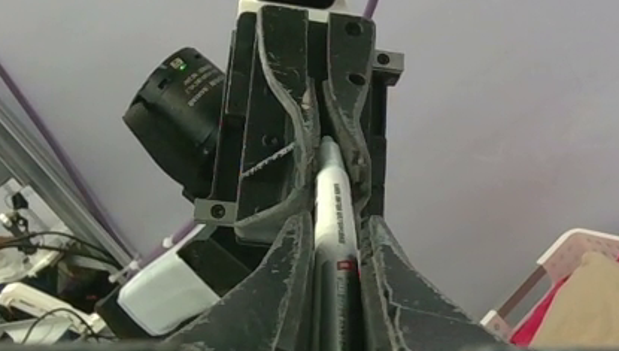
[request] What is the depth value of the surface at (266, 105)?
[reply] about 26.9 centimeters
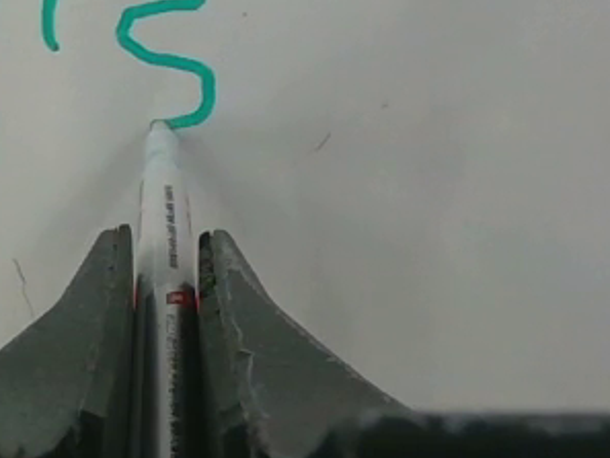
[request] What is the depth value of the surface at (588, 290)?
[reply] about 22.3 centimeters
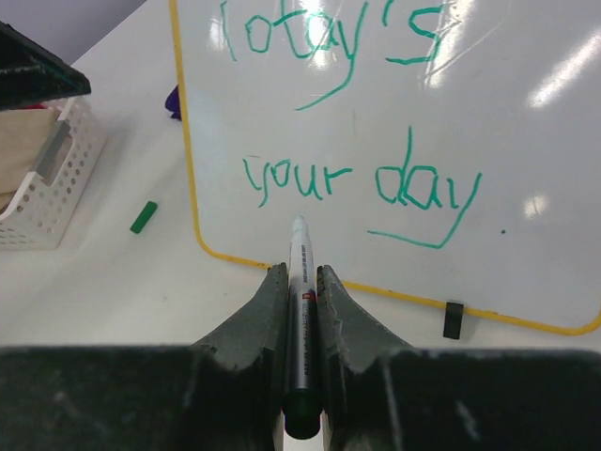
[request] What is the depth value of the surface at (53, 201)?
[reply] about 49.1 centimeters
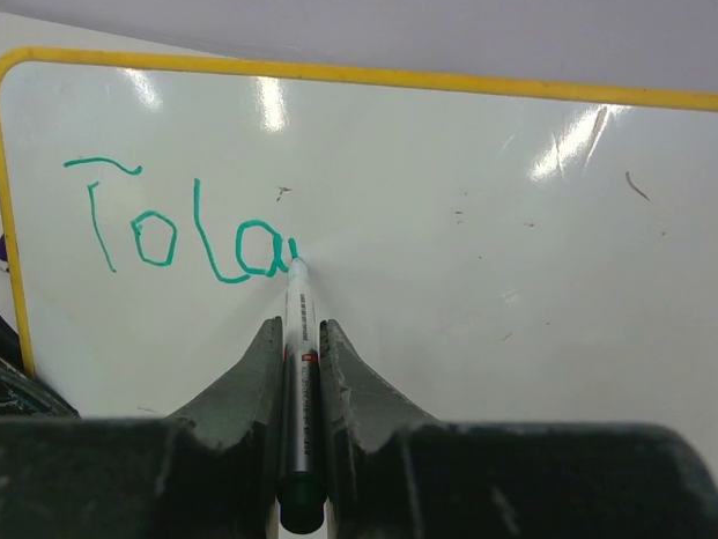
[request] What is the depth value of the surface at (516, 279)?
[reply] about 21.3 centimeters
